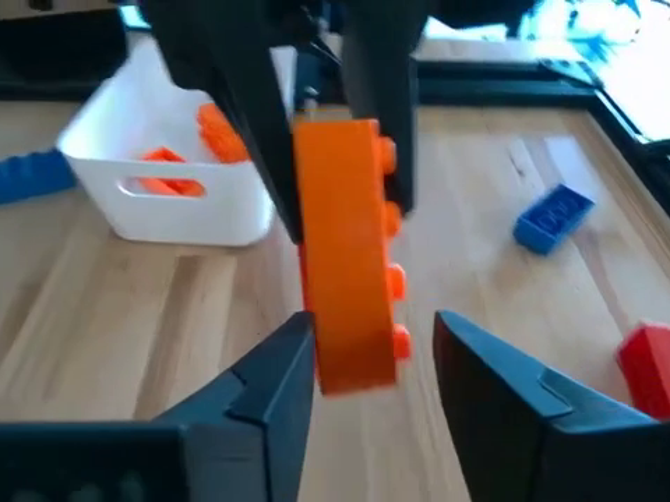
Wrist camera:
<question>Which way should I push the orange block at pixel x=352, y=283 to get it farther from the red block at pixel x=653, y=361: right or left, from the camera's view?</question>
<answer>left</answer>
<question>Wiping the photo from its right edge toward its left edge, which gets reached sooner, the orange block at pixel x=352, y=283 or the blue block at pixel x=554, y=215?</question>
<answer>the blue block</answer>
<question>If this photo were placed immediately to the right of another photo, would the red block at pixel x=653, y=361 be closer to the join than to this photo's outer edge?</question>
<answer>no</answer>
